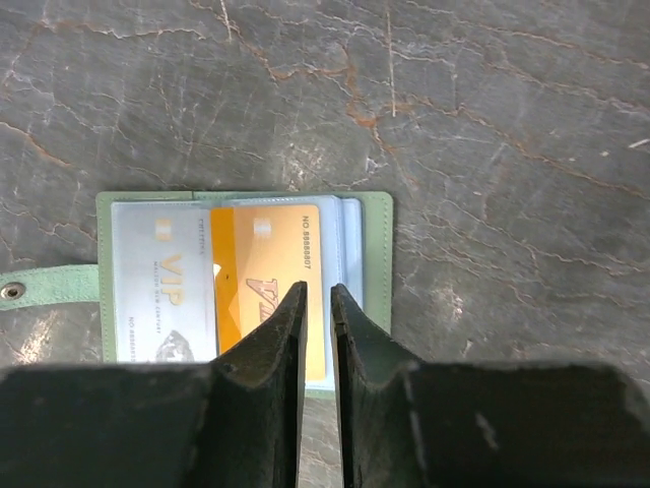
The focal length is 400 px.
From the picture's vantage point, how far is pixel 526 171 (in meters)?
0.17

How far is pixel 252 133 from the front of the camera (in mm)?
198

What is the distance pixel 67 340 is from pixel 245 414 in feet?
0.79

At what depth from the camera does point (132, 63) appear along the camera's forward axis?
207mm

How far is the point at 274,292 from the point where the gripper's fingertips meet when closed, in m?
0.05

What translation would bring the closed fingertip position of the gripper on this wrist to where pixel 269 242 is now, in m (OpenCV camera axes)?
(-0.023, -0.019, 0.040)

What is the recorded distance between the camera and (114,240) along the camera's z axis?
21.1 cm

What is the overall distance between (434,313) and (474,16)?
134 mm

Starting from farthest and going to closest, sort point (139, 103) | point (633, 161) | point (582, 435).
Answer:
point (139, 103) → point (633, 161) → point (582, 435)

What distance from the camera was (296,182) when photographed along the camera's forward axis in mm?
196

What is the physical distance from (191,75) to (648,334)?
24.5 centimetres

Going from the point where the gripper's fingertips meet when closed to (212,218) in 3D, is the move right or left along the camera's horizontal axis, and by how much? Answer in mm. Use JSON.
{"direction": "left", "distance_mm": 52}

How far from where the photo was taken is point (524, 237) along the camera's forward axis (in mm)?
178

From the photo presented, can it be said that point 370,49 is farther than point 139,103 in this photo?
No

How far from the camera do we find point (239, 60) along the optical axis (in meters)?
0.20

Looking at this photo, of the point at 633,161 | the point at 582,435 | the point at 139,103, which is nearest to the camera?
the point at 582,435

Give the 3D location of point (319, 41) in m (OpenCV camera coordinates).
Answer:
(-0.002, -0.096, 0.187)

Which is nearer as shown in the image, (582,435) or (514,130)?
(582,435)

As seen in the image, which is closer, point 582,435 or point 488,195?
point 582,435

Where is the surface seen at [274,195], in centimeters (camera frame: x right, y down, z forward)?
(-2.4, -2.5, 19.8)

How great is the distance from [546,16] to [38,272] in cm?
29.5

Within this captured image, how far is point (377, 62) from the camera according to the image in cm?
18.2

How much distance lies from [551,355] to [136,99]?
24.2 cm

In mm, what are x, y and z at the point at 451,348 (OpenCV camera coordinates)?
(61, 49, 190)

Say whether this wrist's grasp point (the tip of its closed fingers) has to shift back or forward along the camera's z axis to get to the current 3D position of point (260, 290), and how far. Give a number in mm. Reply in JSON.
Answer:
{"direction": "forward", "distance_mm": 44}

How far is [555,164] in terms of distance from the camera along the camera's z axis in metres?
0.17

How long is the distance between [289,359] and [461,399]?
0.181ft
